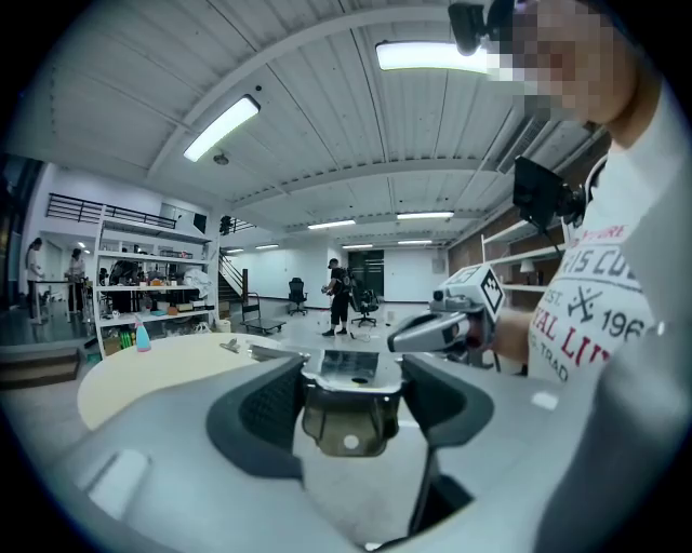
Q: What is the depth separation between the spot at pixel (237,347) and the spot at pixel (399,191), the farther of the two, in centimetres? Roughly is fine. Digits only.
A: 217
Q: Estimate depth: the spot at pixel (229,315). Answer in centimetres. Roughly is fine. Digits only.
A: 318
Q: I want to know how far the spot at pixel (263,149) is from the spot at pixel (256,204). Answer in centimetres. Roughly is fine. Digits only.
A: 159
